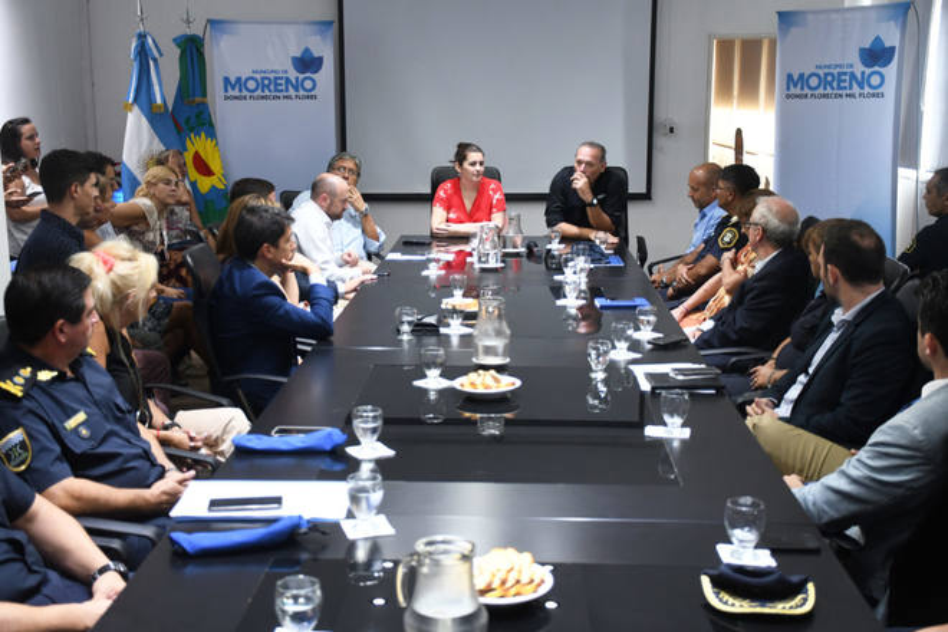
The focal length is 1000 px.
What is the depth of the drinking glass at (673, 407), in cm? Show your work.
Edge pixels: (675, 390), (675, 429)
Physical size ≈ 9.3 cm
Apparent size = 429 - 390 = 39 px
Depth = focal length · physical size / apparent size = 1000 · 9.3 / 39 = 238.5 cm
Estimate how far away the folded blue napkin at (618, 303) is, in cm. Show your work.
Edge pixels: (594, 303), (650, 303)
Physical size ≈ 22.5 cm
Apparent size = 650 - 594 = 56 px
Depth = focal length · physical size / apparent size = 1000 · 22.5 / 56 = 401.8 cm
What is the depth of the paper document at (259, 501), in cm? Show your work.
Edge pixels: (178, 500), (348, 501)
Physical size ≈ 34.1 cm
Apparent size = √((348 - 178)² + (501 - 500)²) = 170 px
Depth = focal length · physical size / apparent size = 1000 · 34.1 / 170 = 200.6 cm
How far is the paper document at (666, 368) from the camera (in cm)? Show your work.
Edge pixels: (628, 369), (705, 365)
Physical size ≈ 23.2 cm
Apparent size = √((705 - 628)² + (369 - 365)²) = 77 px
Depth = focal length · physical size / apparent size = 1000 · 23.2 / 77 = 301.3 cm
